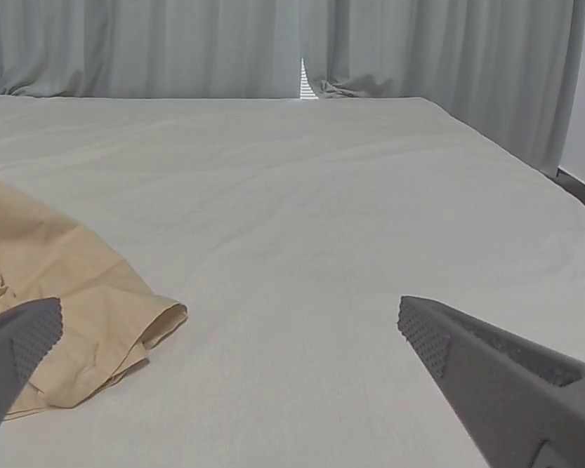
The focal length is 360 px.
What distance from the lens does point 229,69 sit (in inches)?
51.74

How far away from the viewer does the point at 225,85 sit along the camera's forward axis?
4.440 ft

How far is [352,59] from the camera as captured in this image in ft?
4.323

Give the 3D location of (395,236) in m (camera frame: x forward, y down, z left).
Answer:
(0.634, 0.008, -0.176)

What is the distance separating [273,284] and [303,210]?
21.0cm

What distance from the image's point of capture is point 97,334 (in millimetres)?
377

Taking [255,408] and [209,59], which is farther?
[209,59]

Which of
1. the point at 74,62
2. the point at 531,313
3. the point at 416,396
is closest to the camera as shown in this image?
the point at 416,396

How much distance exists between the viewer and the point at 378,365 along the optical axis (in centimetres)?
42.2

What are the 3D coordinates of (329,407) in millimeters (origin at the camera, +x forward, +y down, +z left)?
(377, 178, -41)

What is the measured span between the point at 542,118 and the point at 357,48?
39.72 inches

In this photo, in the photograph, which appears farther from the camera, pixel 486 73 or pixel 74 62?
pixel 486 73

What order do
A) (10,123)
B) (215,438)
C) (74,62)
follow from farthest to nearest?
(74,62) > (10,123) > (215,438)

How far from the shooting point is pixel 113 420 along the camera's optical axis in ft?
1.098

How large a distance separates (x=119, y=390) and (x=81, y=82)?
134.4 centimetres

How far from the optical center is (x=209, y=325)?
1.485 ft

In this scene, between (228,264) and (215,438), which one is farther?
(228,264)

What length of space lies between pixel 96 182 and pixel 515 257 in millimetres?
815

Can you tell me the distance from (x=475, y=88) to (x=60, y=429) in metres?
1.707

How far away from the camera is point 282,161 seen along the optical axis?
86.9 cm

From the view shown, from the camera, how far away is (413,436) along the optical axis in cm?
35.1

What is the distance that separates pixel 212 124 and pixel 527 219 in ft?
2.871

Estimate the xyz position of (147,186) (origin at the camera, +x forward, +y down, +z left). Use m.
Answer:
(0.718, -0.090, 0.299)
